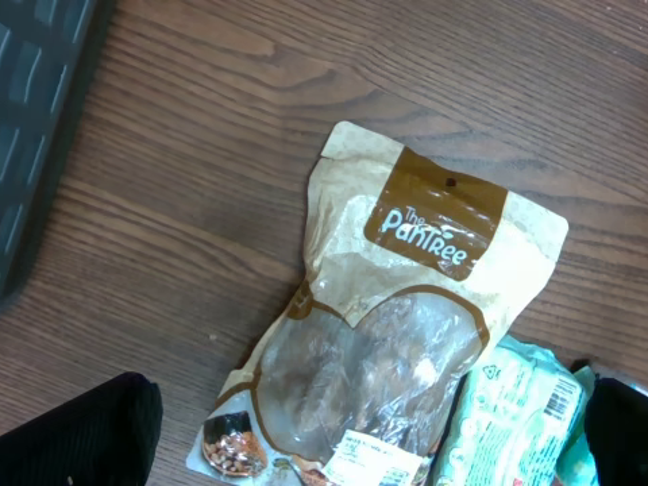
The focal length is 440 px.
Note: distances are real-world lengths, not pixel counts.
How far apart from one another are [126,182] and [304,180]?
0.354 ft

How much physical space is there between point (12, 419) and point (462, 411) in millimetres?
278

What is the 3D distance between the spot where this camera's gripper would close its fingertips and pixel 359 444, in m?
0.171

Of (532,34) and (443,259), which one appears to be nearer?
(443,259)

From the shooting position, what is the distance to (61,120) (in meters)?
0.253

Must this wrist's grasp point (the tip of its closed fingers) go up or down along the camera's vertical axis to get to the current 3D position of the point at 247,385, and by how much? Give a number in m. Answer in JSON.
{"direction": "down", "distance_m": 0.049}

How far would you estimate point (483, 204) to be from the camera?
24.9 centimetres

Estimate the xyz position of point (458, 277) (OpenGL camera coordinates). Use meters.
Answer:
(0.078, -0.020, -0.250)

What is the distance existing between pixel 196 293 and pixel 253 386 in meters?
0.068

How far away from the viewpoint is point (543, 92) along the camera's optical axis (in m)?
0.269

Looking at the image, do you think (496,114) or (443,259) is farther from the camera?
(496,114)

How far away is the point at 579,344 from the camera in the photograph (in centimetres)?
27.8

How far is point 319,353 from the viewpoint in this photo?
24.1 centimetres

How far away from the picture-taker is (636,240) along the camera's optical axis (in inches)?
10.75

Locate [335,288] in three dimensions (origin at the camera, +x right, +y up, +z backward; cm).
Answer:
(0.7, -2.5, -24.1)

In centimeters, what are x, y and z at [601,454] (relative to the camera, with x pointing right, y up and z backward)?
(5.7, -4.3, -8.4)

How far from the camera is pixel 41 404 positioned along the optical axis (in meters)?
0.288

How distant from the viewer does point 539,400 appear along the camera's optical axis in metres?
0.258

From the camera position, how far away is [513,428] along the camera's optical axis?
25.9cm

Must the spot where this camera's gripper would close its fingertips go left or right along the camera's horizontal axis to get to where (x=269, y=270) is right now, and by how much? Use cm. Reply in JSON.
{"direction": "left", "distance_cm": 4.2}

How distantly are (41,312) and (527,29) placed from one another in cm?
35.2

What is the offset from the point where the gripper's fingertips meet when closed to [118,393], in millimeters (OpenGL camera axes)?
(-48, 5, 6)

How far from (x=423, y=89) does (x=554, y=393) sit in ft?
0.677

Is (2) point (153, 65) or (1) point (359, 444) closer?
(1) point (359, 444)

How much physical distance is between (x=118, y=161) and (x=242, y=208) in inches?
3.12
